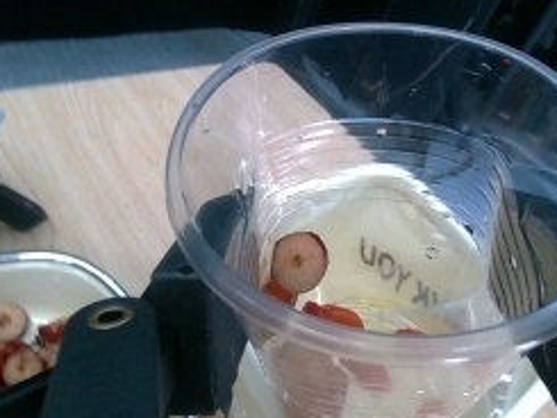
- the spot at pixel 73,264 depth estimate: 22.4 centimeters
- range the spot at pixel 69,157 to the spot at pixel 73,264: 25.1 centimeters
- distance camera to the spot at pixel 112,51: 145.8 centimeters
